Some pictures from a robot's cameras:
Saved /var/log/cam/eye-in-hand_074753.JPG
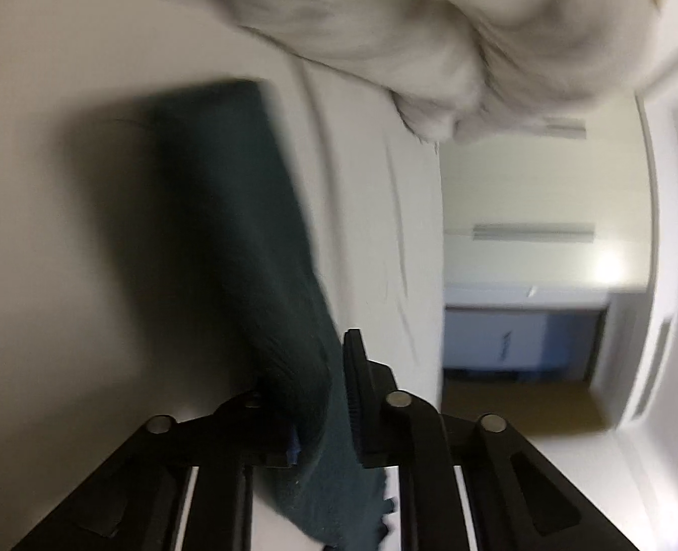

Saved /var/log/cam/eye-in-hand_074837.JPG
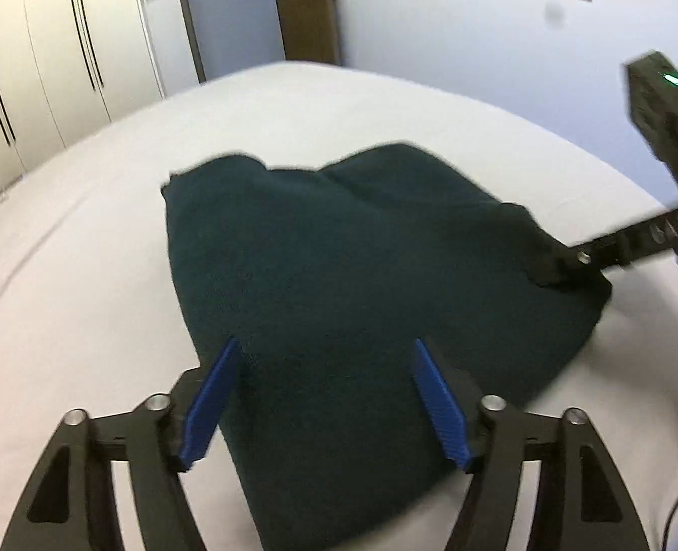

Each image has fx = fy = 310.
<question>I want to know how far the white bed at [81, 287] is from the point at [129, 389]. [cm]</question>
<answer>18 centimetres</answer>
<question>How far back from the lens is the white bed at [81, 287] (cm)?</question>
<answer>27 centimetres</answer>
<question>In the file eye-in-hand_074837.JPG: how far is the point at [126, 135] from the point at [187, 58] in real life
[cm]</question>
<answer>168 centimetres</answer>
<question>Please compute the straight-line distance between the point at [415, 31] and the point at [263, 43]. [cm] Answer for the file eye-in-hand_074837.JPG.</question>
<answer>172 centimetres</answer>
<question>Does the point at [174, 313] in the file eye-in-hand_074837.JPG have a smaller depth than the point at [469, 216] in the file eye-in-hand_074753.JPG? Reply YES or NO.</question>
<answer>YES</answer>
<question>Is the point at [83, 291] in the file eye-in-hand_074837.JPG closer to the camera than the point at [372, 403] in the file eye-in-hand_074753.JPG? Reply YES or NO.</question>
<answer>NO</answer>
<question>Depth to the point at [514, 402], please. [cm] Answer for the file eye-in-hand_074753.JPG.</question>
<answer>274 centimetres</answer>
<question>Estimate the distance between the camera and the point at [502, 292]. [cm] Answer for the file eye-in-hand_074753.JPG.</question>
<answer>264 centimetres</answer>
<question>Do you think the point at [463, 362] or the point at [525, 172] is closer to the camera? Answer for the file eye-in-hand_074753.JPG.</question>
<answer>the point at [525, 172]</answer>
